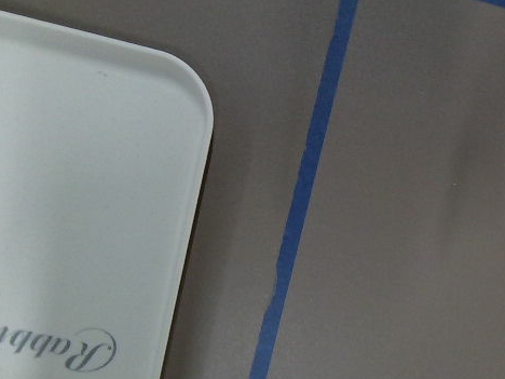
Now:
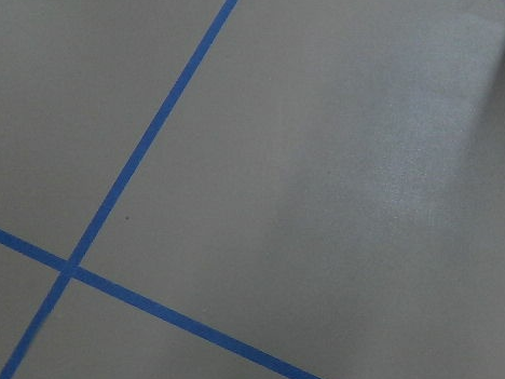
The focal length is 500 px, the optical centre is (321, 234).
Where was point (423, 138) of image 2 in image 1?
out of view
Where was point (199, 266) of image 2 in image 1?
out of view
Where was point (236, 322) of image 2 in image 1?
out of view
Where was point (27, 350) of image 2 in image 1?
out of view
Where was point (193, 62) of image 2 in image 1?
out of view
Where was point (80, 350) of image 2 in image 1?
out of view
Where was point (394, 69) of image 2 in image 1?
out of view
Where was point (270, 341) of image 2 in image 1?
out of view
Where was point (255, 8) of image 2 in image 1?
out of view
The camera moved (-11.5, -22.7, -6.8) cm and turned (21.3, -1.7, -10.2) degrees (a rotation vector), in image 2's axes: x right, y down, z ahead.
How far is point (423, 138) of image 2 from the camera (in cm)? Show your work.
Same point in image 1: out of view, so can't triangulate
Depth ~ 44.4 cm
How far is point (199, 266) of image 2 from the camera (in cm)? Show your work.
Same point in image 1: out of view, so can't triangulate
Depth ~ 41.0 cm
